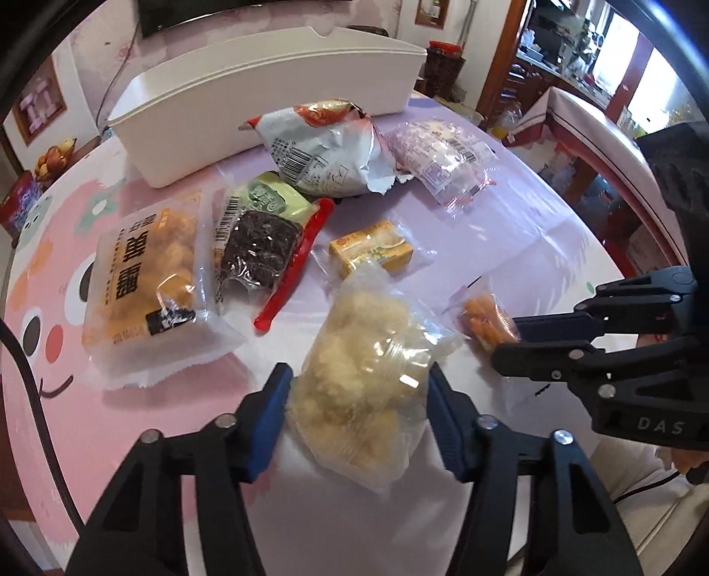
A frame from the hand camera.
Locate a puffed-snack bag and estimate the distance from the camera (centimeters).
(x=372, y=367), 10.3 centimetres

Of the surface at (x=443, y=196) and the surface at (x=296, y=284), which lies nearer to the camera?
The surface at (x=296, y=284).

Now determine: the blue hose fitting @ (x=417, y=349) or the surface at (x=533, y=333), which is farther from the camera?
This image doesn't seem to have a blue hose fitting in it.

